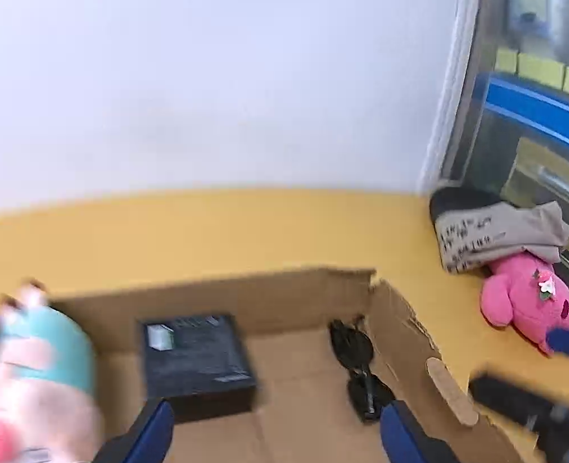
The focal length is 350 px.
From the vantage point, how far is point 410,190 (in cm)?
101.1

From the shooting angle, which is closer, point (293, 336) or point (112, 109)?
point (293, 336)

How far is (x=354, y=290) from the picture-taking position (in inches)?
16.04

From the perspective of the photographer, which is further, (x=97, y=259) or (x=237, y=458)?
(x=97, y=259)

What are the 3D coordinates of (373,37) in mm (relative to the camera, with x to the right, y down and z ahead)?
(215, -493, 745)

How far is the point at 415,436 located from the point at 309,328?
336 millimetres

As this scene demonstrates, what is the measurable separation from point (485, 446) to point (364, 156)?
2.568 feet

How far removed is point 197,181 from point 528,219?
702mm

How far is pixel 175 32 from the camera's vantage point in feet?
1.990

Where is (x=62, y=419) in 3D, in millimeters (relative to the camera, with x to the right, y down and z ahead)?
(-153, 119, 174)

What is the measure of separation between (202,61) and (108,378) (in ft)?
2.048

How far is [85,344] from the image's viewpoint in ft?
0.871

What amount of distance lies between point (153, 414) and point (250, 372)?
210 millimetres

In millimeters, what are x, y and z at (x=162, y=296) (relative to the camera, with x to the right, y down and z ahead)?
(-122, 62, 329)

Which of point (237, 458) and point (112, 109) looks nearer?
point (237, 458)

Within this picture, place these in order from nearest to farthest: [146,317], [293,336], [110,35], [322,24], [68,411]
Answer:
1. [68,411]
2. [146,317]
3. [293,336]
4. [110,35]
5. [322,24]

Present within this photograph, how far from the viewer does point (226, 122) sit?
2.434 ft

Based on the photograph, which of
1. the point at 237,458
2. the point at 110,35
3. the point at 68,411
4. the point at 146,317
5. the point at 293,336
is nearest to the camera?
the point at 68,411

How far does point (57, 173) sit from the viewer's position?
64.1 cm

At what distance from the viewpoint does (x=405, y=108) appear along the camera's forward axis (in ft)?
2.854

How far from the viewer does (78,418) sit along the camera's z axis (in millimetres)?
189

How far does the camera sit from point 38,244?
1.679ft

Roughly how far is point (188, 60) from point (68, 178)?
35.7 centimetres
